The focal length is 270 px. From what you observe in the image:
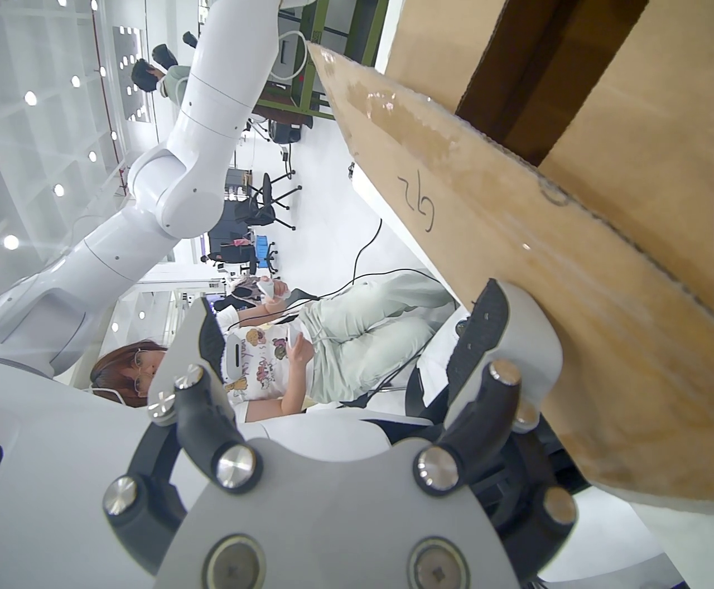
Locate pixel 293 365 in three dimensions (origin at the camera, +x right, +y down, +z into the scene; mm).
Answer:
(-189, 286, 911)

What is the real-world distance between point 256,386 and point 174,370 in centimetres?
90.9

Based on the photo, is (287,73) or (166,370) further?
(287,73)

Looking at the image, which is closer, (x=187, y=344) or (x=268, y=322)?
(x=187, y=344)

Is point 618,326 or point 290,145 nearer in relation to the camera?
point 618,326

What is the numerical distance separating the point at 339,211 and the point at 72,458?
2.143 m

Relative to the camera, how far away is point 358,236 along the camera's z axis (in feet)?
6.231

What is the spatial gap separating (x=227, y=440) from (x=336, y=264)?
2222mm

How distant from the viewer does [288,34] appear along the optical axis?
5.104ft

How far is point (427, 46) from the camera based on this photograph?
16.6cm

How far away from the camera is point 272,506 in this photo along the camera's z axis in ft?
0.168

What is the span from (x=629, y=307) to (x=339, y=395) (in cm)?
97.0

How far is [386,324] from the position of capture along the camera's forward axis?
0.873 meters

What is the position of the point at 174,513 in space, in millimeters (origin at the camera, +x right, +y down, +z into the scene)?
(-43, 58, 61)

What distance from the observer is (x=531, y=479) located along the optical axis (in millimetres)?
66

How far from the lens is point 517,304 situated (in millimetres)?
86

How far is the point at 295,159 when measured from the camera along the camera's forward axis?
3.492 metres

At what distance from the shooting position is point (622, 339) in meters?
0.067

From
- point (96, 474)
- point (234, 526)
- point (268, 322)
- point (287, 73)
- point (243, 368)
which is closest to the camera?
point (234, 526)

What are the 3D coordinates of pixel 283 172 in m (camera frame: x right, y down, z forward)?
(-0.923, -1.561, 3.748)

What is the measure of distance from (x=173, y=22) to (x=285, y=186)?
352.5 centimetres

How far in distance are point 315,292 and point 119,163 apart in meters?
5.409

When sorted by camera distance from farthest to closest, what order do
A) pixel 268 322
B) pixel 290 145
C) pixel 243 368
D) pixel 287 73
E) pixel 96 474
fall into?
pixel 290 145 → pixel 287 73 → pixel 268 322 → pixel 243 368 → pixel 96 474
